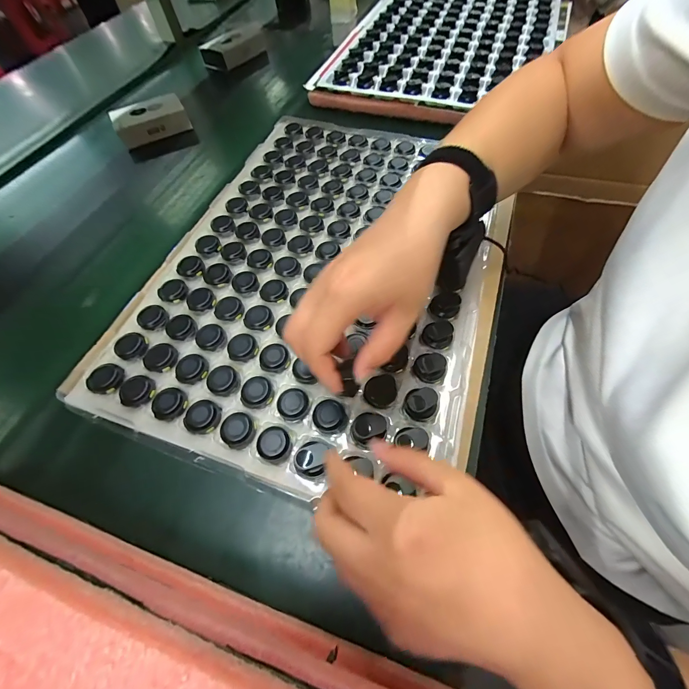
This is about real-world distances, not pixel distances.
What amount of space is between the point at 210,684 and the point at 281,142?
57.8 centimetres

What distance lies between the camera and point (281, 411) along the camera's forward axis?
29.5cm

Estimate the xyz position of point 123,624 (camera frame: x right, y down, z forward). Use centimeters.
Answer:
(-8.7, 10.9, 12.9)

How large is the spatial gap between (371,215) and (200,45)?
2.278 ft

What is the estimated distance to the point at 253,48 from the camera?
2.298 ft

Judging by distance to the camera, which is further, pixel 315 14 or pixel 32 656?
pixel 315 14

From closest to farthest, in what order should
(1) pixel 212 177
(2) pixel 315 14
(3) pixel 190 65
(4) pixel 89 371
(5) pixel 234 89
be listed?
(4) pixel 89 371 < (1) pixel 212 177 < (5) pixel 234 89 < (3) pixel 190 65 < (2) pixel 315 14

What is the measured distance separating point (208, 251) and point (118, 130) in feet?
1.25

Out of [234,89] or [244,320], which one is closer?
[244,320]

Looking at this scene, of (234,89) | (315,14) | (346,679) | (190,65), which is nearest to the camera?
(346,679)

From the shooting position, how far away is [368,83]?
51.6 centimetres

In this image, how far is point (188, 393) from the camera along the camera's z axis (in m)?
0.31

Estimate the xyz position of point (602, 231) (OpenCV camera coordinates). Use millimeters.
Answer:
(465, -204, 580)

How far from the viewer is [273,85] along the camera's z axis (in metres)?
0.66

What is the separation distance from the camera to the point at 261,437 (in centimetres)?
28.3

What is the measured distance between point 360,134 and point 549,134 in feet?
1.03

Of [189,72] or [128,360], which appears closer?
[128,360]

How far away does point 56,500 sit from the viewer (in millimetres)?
273

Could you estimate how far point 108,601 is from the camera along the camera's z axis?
14.1cm

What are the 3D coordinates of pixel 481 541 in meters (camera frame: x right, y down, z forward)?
(0.068, 0.098, 0.164)

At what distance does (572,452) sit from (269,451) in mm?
279

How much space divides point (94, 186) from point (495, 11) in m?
0.82

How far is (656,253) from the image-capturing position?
0.21 m
